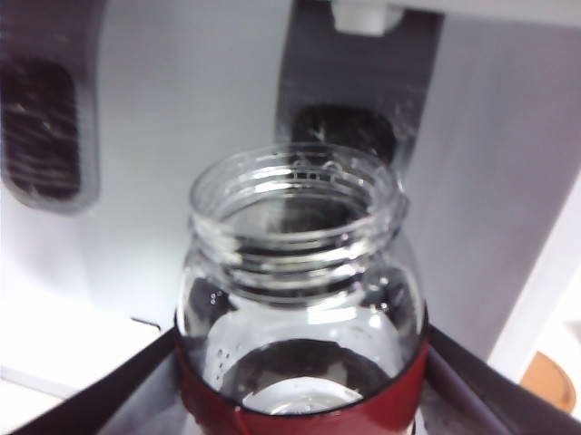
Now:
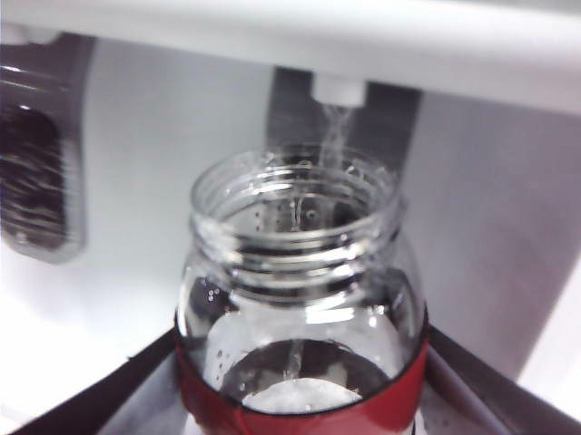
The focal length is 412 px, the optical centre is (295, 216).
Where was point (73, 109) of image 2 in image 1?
[86, 55]
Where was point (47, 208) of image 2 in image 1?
[59, 158]
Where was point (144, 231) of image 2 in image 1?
[153, 183]
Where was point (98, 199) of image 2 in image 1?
[107, 151]
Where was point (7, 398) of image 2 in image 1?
[9, 363]
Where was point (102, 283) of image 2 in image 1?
[104, 242]
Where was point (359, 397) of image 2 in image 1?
moved
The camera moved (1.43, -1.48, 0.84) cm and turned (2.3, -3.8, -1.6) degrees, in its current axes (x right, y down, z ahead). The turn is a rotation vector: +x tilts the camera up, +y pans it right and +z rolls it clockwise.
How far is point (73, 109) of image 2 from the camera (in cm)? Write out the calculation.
Match in image 1: (86, 55)
Lens distortion: small
With the camera's turn undone = (86, 55) rotated by (-2.3, 3.8, 1.6) degrees = (126, 73)
Parallax in x = 126 - 73 = 53 px
Pixels from centre = 126 - 295 = -169 px
Depth = (focal length * move right - pixels from centre * move ahead) / parallax = (412 * 1.43 - (-169) * 0.84) / 53 = (589.16 - (-141.96)) / 53 = 731.12 / 53 = 13.8 cm
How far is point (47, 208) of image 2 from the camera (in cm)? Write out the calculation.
Match in image 1: (59, 158)
Lens distortion: small
With the camera's turn undone = (59, 158) rotated by (-2.3, 3.8, 1.6) degrees = (96, 171)
Parallax in x = 96 - 47 = 49 px
Pixels from centre = 96 - 295 = -199 px
Depth = (focal length * move right - pixels from centre * move ahead) / parallax = (412 * 1.43 - (-199) * 0.84) / 49 = (589.16 - (-167.16)) / 49 = 756.32 / 49 = 15.4 cm
